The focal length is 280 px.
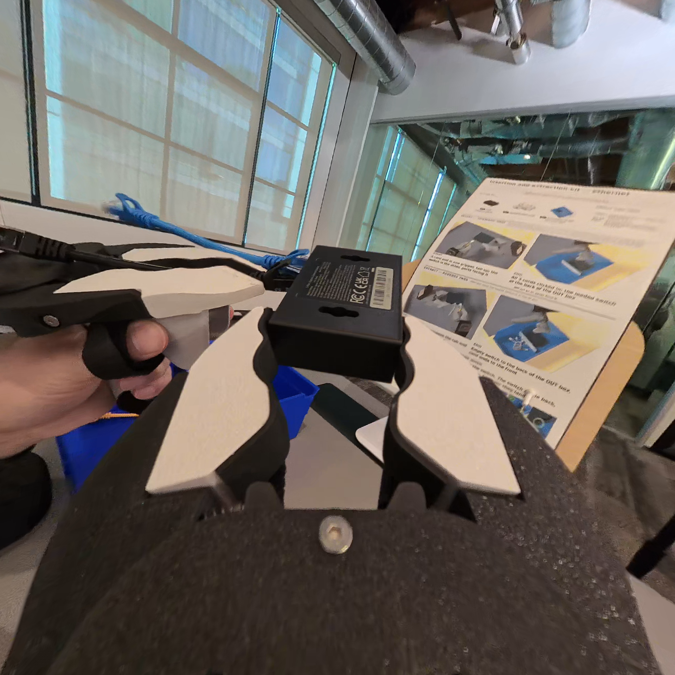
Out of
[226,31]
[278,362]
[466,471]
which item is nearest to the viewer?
[466,471]

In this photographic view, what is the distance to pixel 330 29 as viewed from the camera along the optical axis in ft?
9.157

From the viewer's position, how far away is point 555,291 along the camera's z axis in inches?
15.15

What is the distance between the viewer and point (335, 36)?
9.339 feet

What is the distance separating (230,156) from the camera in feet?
8.778

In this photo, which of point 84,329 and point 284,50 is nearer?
point 84,329

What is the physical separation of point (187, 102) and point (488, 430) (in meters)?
3.200

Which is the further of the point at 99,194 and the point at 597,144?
the point at 597,144

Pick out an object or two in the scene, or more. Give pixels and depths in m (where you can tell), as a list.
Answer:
- blue bin (292, 394)
- blue cord (182, 233)
- switch (343, 288): 0.132 m

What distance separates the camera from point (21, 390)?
0.495 ft

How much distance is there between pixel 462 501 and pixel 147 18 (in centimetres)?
323.8

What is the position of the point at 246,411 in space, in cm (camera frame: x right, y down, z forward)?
(-2.4, 2.0, 7.6)

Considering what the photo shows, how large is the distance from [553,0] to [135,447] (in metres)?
3.095

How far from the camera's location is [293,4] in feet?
8.105

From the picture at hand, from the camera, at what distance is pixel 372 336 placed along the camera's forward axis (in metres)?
0.108

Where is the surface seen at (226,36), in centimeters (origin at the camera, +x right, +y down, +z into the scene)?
(-89.9, -245.0, 230.2)

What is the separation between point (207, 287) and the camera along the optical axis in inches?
5.57

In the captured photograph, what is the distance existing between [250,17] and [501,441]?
11.876ft
